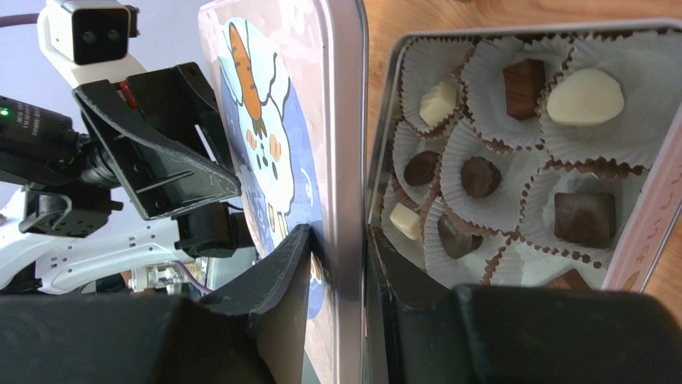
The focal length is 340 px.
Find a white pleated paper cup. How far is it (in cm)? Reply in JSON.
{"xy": [640, 59], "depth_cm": 16.1}
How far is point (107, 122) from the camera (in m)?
0.23
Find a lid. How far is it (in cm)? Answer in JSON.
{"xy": [285, 46], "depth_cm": 12.9}
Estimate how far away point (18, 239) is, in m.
0.35
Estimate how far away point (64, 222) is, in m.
0.33
